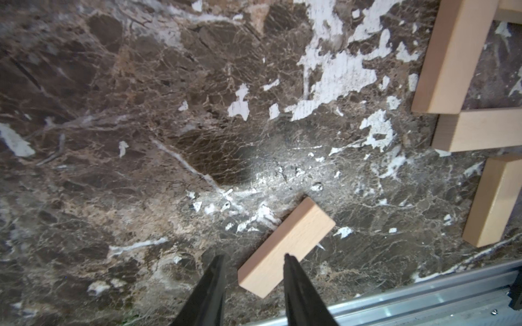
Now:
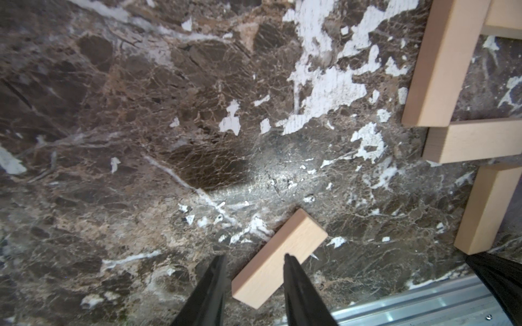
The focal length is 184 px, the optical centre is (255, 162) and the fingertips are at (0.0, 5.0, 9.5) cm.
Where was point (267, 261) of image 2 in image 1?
[274, 250]
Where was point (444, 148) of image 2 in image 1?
[454, 136]
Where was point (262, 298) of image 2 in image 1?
[268, 288]
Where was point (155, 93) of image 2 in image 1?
[164, 76]
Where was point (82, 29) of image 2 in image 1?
[92, 8]
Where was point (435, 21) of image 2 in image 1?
[447, 5]
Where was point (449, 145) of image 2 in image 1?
[459, 133]
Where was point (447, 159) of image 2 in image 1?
[457, 147]
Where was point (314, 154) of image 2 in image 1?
[323, 142]
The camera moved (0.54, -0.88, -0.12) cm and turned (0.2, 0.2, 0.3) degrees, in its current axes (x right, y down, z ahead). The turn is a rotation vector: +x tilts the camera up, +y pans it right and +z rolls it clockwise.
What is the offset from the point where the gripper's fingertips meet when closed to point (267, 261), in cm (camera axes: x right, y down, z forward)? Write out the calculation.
Same point in image 1: (274, 250)
Lens distortion: small
With the camera's turn undone = (274, 250) rotated by (-0.2, -0.2, -0.3) degrees = (274, 251)
Parallax in y = 251 - 261 = -10 px
Pixels from centre = 251 - 162 = 89 px
Depth = (focal length × move down - pixels from centre × move ahead) / parallax = (184 × (-0.88) - 89 × (-0.12)) / (-10) = (-161.92 - (-10.68)) / (-10) = -151.24 / (-10) = 15.1 cm
Right of the camera ≈ 1.0 cm
Down from the camera ≈ 7.6 cm
Offset = (right, down, depth) - fingertips = (1.0, 7.6, 15.1) - (0.0, 5.0, 9.5) = (1.0, 2.6, 5.6) cm
Would closing now pinch that exact spot? no
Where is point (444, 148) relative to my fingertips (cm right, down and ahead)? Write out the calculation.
Same point in image 1: (454, 136)
Lens distortion: small
With the camera's turn undone = (454, 136) rotated by (-0.2, -0.2, -0.3) degrees = (452, 136)
Parallax in y = 136 - 148 = -12 px
Pixels from centre = 136 - 162 = -26 px
Depth = (focal length × move down - pixels from centre × move ahead) / parallax = (184 × (-0.88) - (-26) × (-0.12)) / (-12) = (-161.92 - 3.12) / (-12) = -165.04 / (-12) = 13.8 cm
Right of the camera = (x - centre x) × depth / focal length = (444 - 255) × 13.8 / 184 = 14.2 cm
Down from the camera = (y - centre y) × depth / focal length = (148 - 162) × 13.8 / 184 = -1.1 cm
Offset = (right, down, depth) - fingertips = (14.2, -1.1, 13.8) - (0.0, 5.0, 9.5) = (14.2, -6.1, 4.3) cm
Would closing now pinch that exact spot? no
